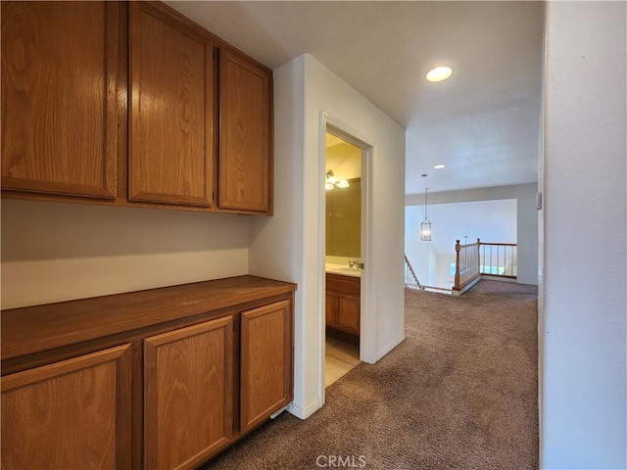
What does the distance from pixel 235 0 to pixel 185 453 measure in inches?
88.1

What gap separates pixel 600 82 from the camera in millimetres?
932

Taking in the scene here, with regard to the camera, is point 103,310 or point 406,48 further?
point 406,48

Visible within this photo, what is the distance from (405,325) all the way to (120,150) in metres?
3.51

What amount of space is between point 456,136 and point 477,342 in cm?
247

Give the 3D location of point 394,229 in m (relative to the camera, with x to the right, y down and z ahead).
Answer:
(0.86, -0.06, 2.79)

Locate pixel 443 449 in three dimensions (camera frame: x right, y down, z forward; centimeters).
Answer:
(75, 124, 151)

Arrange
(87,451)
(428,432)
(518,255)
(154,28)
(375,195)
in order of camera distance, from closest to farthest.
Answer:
(87,451)
(154,28)
(428,432)
(375,195)
(518,255)

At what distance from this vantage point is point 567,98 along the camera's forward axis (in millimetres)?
975

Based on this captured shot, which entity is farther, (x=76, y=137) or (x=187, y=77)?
(x=187, y=77)

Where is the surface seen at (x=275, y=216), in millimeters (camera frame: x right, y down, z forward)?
(-275, -132, 1905)

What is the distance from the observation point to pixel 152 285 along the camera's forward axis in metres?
1.60

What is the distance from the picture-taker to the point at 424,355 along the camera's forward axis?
265 centimetres

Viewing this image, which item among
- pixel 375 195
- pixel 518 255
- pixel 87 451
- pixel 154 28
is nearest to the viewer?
pixel 87 451

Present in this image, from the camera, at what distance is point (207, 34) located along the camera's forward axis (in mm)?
1538

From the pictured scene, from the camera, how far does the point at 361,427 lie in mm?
1672

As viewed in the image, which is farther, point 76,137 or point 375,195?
point 375,195

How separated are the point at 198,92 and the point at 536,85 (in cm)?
258

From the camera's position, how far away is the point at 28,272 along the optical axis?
1.21 m

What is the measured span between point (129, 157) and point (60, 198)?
1.08 ft

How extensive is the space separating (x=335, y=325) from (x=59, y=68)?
283 centimetres

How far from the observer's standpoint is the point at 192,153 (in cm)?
150

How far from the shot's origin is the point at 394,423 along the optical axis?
1.71 metres
